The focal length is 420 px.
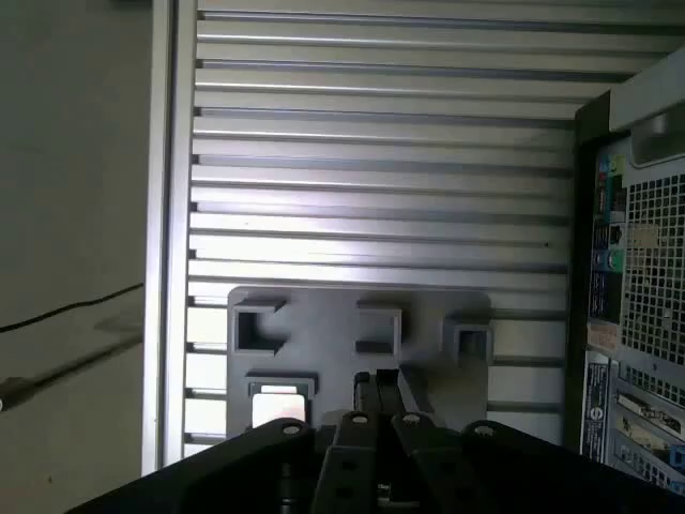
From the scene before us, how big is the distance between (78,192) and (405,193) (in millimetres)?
1149

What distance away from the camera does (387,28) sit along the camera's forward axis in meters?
0.347

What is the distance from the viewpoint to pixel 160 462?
1.201 ft

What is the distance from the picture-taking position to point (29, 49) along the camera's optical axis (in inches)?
45.86

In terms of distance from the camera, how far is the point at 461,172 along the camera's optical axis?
350mm

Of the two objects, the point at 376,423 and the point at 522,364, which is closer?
the point at 376,423

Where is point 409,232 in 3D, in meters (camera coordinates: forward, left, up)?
(0.352, -0.055, 0.024)

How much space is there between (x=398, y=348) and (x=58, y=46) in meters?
1.362

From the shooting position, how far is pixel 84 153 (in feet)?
3.837

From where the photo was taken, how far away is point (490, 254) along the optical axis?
0.352 m

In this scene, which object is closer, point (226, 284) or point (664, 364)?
point (664, 364)

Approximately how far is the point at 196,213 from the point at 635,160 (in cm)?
33.1

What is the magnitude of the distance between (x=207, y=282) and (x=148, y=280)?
51 millimetres

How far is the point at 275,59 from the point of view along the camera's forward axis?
1.147ft

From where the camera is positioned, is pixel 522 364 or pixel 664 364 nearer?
pixel 664 364

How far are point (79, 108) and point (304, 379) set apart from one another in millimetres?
1204

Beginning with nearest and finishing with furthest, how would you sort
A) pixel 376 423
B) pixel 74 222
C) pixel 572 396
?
pixel 376 423 < pixel 572 396 < pixel 74 222

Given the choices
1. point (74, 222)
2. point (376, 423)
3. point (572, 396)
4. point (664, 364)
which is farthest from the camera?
point (74, 222)

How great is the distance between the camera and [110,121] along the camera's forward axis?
3.822 feet

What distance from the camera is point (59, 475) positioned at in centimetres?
121.0

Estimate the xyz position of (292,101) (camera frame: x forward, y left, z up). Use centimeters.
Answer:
(35.1, 4.2, 13.4)

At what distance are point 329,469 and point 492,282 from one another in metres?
0.295

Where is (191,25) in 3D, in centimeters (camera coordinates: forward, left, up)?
(35.0, 12.7, 19.8)
